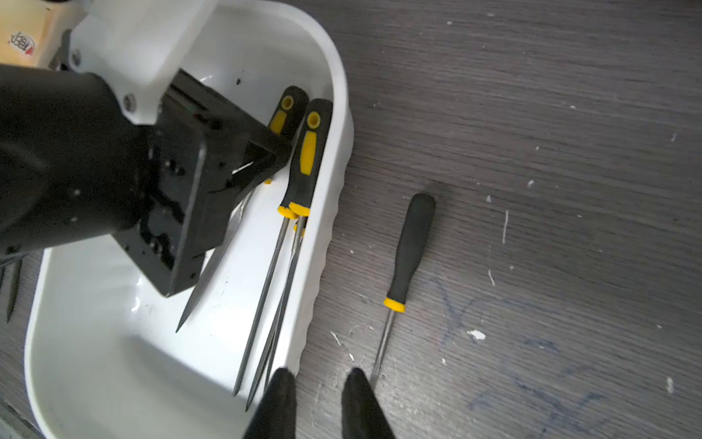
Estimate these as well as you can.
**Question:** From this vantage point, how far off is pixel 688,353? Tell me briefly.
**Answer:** Roughly 16 cm from the viewpoint.

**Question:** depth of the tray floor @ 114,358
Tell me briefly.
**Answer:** Approximately 23 cm.

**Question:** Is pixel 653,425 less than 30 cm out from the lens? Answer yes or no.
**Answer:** yes

